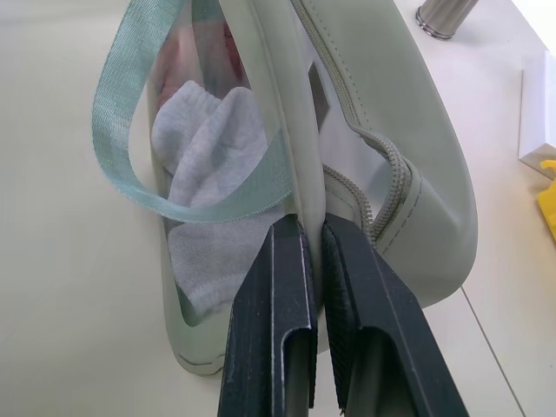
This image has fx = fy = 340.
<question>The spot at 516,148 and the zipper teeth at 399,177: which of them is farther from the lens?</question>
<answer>The spot at 516,148, by depth.</answer>
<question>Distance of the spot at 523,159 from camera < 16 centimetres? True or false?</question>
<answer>False</answer>
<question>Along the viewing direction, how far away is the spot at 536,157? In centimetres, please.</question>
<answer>Around 37.4 centimetres.</answer>
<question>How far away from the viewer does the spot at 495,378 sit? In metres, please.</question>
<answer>Approximately 0.255 metres.</answer>
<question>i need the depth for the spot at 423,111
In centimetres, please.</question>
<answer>Maybe 12.1 centimetres.</answer>
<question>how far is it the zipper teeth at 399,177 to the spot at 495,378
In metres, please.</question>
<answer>I'd say 0.249 metres.</answer>
